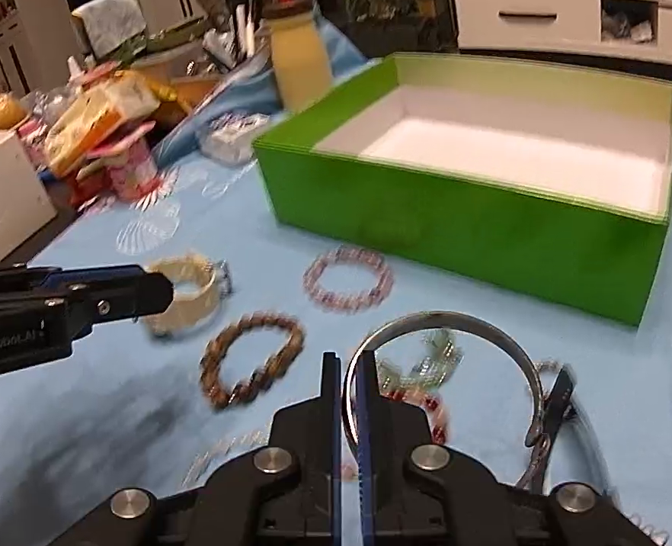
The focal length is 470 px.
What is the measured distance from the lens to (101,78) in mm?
497

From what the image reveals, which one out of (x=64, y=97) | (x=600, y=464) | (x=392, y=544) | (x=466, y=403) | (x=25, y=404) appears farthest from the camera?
(x=64, y=97)

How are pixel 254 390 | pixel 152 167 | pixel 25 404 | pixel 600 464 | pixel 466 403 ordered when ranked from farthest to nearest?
1. pixel 152 167
2. pixel 25 404
3. pixel 254 390
4. pixel 466 403
5. pixel 600 464

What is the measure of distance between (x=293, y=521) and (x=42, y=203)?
1.799 feet

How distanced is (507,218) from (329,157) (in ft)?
0.38

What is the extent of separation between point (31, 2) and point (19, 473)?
395.8 centimetres

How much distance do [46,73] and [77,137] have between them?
3.58 meters

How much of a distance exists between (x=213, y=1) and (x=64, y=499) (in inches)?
25.62

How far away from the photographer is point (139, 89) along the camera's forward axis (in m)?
0.47

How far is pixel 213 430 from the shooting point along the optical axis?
0.23 meters

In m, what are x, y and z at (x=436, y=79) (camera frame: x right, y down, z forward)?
(0.096, -0.186, 0.419)

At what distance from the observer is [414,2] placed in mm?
1828

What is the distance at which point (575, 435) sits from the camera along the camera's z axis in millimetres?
188

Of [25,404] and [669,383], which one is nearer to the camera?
[669,383]

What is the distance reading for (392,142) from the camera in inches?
17.27

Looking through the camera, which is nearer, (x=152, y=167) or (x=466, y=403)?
(x=466, y=403)

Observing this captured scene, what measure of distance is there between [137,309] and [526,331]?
7.71 inches

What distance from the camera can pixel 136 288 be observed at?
7.34 inches

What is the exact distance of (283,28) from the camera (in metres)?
0.49

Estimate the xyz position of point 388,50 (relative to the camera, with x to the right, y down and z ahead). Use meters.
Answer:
(0.211, -0.898, 1.745)

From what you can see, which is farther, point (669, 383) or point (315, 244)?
point (315, 244)

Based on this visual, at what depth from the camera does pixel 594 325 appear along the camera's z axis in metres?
0.23

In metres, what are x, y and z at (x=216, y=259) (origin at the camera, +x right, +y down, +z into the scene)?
(-0.092, -0.010, 0.353)
